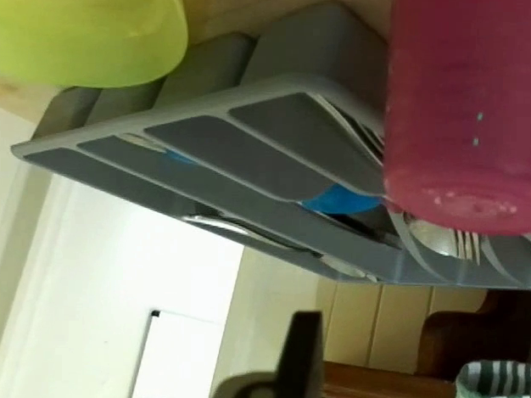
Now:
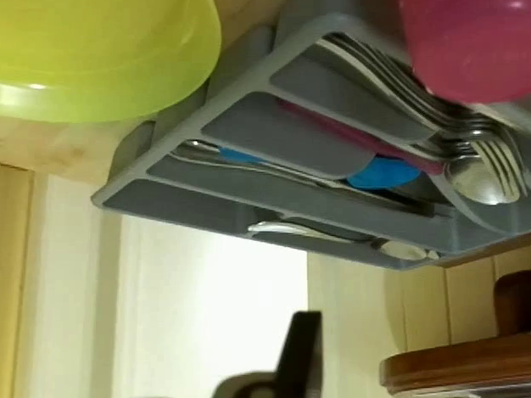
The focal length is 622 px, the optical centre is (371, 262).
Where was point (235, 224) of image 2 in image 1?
[170, 207]
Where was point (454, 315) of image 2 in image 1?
[379, 325]
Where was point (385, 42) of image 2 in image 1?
[363, 112]
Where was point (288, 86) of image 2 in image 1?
[250, 120]
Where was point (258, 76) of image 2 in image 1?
[217, 104]
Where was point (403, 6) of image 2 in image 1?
[389, 110]
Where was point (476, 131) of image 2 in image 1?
hidden
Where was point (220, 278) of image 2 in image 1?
hidden
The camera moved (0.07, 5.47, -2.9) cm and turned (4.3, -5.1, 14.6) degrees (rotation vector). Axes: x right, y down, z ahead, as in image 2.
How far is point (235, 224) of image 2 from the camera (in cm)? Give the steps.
Match in image 1: (170, 207)
Lens distortion: small
Corrected for the turn = (170, 207) rotated by (-4.3, 5.1, -14.6) degrees = (228, 298)
Shift in y = 298 - 224 = 74 px
Pixels from centre = 298 - 262 = 36 px
Depth = (focal length * move down - pixels from centre * move ahead) / shift = (622 * 5.47 - 36 * (-2.9)) / 74 = (3402.34 - (-104.4)) / 74 = 3506.74 / 74 = 47.4 cm
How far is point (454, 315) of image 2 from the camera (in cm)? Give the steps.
Match in image 1: (379, 325)
Lens distortion: small
Corrected for the turn = (379, 325) rotated by (-4.3, 5.1, -14.6) degrees = (456, 361)
Shift in y = 361 - 315 = 46 px
Pixels from centre = 361 - 262 = 99 px
Depth = (focal length * move down - pixels from centre * move ahead) / shift = (622 * 5.47 - 99 * (-2.9)) / 46 = (3402.34 - (-287.1)) / 46 = 3689.44 / 46 = 80.2 cm
